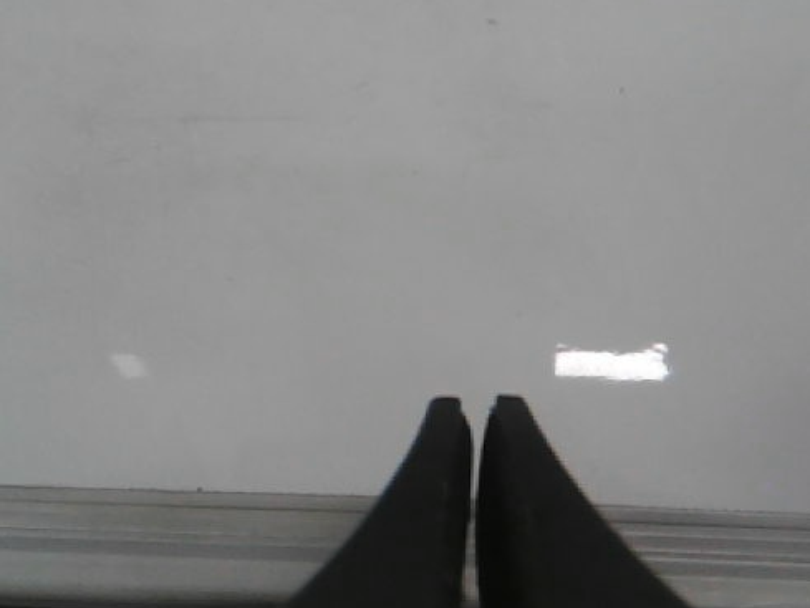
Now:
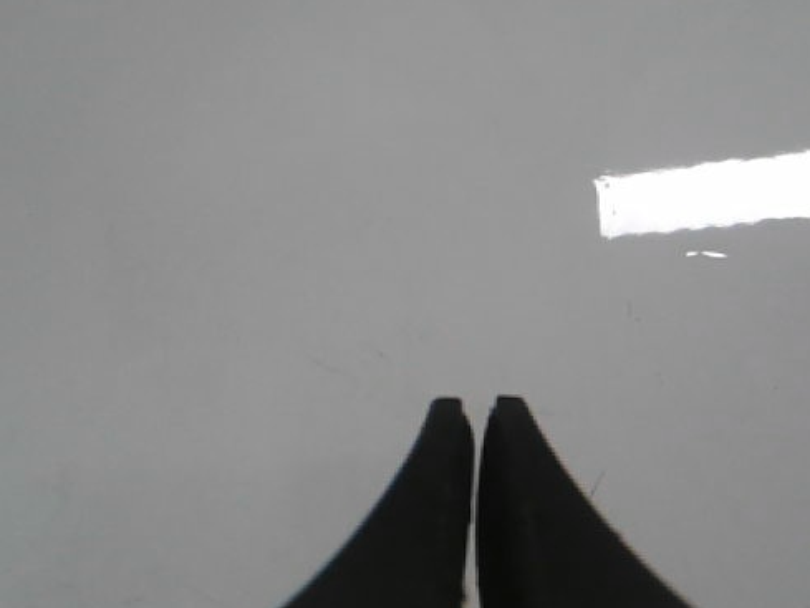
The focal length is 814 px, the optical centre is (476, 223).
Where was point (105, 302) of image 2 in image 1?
out of view
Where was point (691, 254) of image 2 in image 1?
out of view
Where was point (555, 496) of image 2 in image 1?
on the gripper
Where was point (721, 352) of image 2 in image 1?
out of view
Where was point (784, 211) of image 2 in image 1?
out of view
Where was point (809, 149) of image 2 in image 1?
out of view
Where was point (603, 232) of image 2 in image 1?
out of view
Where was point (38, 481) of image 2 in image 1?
out of view
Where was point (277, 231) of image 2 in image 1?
out of view
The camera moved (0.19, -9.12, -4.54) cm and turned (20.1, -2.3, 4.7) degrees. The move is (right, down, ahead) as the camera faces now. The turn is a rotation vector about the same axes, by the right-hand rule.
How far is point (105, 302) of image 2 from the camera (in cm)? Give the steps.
Match in image 1: out of view, so can't triangulate
Depth ≈ 25.9 cm
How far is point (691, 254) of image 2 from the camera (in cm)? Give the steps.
Match in image 1: out of view, so can't triangulate
Depth ≈ 24.3 cm
